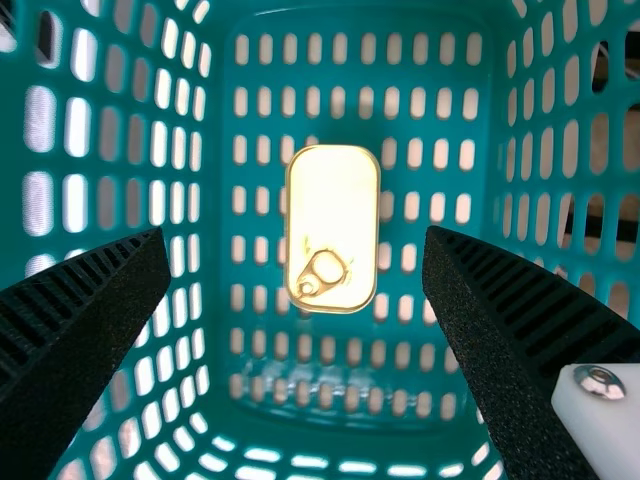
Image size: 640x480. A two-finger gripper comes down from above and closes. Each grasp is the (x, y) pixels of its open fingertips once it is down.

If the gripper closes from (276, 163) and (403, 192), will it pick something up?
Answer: Yes

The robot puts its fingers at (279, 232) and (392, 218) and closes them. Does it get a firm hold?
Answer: Yes

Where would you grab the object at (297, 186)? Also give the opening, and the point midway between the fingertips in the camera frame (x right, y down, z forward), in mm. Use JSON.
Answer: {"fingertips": [[280, 225], [394, 228]], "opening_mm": 78, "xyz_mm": [11, -5, 266]}

